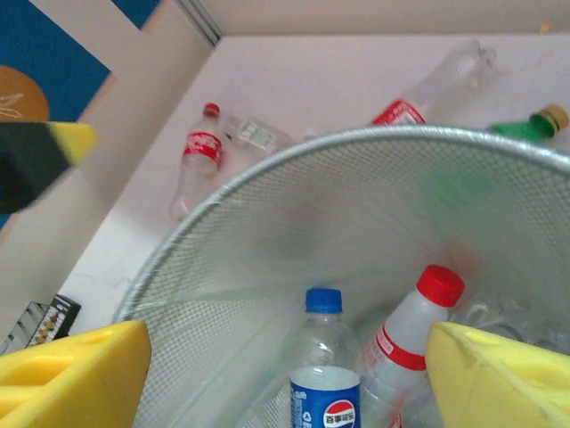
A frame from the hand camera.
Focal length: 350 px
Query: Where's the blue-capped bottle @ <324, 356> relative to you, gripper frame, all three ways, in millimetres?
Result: right: 30, down: 152 and forward: 127
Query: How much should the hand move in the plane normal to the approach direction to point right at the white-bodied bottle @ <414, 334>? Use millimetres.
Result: right: 96 and down: 127
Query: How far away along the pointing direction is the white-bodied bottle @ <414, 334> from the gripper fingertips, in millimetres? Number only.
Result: 126
